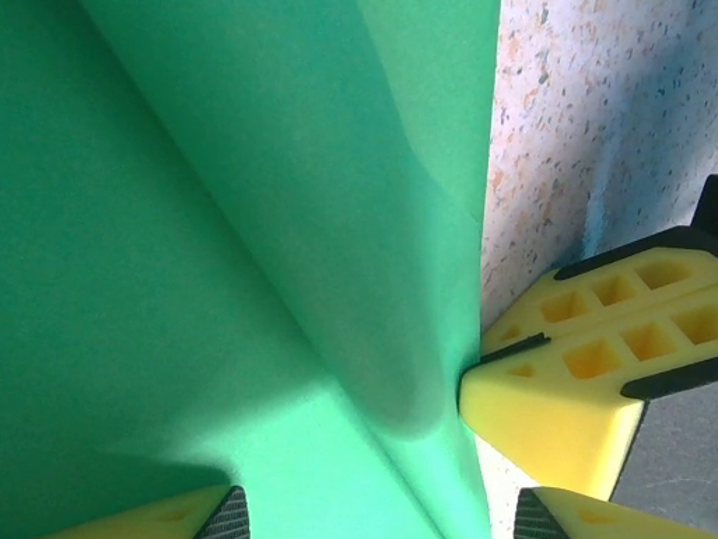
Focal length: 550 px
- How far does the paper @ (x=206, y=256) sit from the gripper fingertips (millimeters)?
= 52
